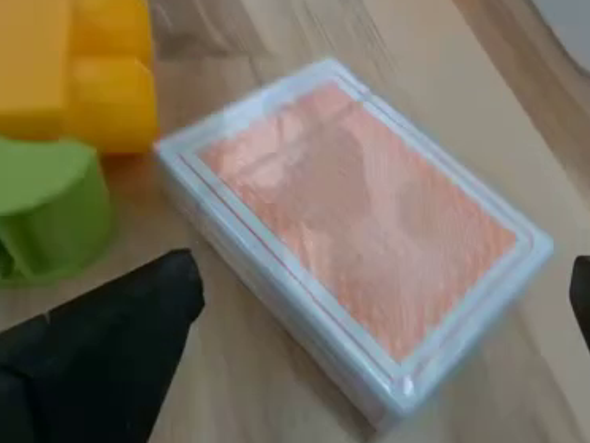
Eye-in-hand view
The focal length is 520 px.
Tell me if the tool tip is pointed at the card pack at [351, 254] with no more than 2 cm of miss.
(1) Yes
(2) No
(1) Yes
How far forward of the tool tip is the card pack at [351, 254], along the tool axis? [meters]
0.015 m
